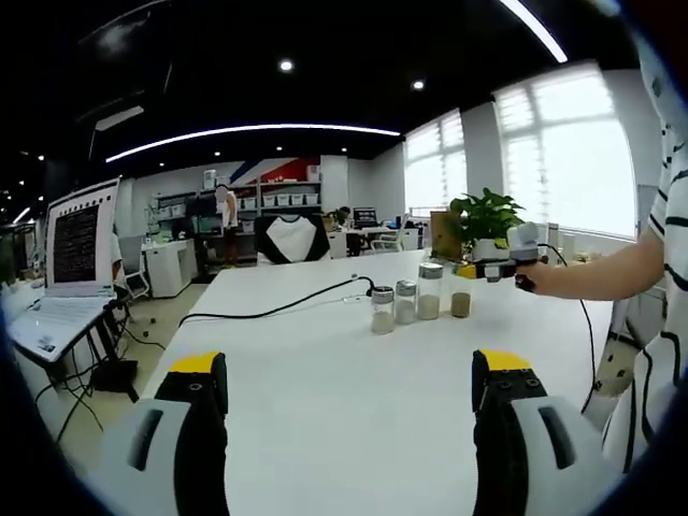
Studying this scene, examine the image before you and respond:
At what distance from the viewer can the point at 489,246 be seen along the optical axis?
88.3 cm

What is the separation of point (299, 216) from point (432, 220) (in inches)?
31.92

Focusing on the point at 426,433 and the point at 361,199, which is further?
the point at 361,199

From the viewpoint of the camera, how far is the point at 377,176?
17.457ft

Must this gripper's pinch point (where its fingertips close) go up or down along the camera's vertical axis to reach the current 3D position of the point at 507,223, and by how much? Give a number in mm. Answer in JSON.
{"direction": "up", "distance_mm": 197}

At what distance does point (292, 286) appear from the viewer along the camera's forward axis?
2.474 feet

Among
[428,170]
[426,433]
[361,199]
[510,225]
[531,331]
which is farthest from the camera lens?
[361,199]

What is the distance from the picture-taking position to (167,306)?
82.55 inches

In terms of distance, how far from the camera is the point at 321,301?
0.62 meters

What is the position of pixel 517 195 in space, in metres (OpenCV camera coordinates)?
(1.923, -0.695, 2.032)

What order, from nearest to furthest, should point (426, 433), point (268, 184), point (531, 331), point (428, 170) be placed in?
point (426, 433) < point (531, 331) < point (428, 170) < point (268, 184)

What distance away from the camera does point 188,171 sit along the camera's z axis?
13.016 ft

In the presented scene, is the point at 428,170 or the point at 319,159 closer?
the point at 428,170

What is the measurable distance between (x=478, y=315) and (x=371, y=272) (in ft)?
1.69

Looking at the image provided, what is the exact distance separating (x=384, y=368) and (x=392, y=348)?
2.33 inches

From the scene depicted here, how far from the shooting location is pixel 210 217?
124.87 inches

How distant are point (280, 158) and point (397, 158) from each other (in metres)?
2.71

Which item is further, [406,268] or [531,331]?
[406,268]

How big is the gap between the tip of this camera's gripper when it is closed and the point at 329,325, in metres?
0.37

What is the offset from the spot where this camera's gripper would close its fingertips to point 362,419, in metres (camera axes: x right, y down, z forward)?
(0.016, 0.146, 0.094)

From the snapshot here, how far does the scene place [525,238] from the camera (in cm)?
34.0

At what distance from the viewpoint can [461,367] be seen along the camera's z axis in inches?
11.69

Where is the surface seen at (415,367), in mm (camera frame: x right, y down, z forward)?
(101, 176, 316)

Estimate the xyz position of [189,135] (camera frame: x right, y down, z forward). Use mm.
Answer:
(-2607, -1925, 2577)

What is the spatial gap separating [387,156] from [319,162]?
1607 mm

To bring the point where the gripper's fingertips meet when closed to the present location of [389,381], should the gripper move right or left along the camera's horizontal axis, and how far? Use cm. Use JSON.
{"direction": "right", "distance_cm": 5.8}

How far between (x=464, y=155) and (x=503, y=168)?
70.3 cm
